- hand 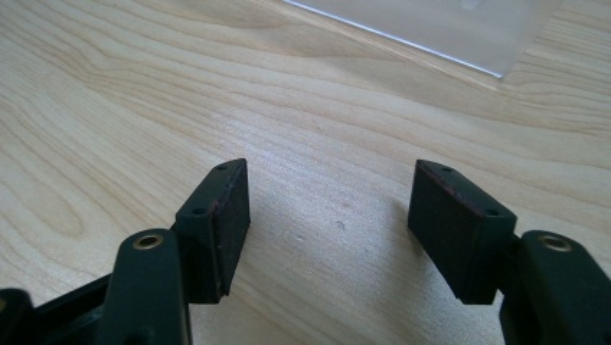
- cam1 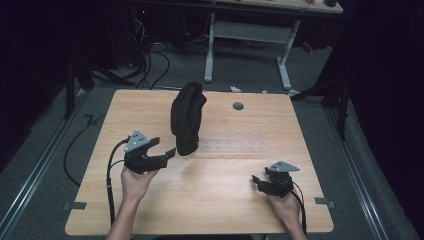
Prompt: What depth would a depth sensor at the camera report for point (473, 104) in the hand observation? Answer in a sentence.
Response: In camera coordinates, point (473, 104) in the hand observation has a depth of 14.9 centimeters.

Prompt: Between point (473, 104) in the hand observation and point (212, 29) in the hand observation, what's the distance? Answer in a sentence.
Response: The straight-line distance between point (473, 104) in the hand observation and point (212, 29) in the hand observation is 14.5 centimeters.

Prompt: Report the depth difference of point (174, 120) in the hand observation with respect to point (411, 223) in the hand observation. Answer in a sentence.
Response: Point (174, 120) in the hand observation sits deeper in the scene than point (411, 223) in the hand observation, by 3.1 centimeters.

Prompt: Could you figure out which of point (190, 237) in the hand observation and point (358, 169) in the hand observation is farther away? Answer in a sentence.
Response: Measured from the camera, the farther of point (190, 237) in the hand observation and point (358, 169) in the hand observation is point (358, 169) in the hand observation.

